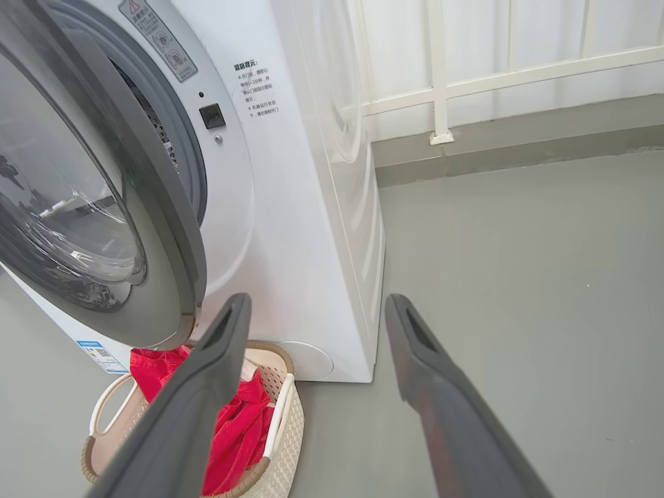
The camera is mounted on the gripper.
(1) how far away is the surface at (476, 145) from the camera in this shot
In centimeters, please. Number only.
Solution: 120
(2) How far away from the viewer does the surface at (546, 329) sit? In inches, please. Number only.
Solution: 25
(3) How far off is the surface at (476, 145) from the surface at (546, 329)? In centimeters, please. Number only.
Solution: 75
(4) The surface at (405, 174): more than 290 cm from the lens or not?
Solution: No.
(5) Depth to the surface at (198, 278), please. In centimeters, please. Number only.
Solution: 30
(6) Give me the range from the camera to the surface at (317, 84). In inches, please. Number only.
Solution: 15
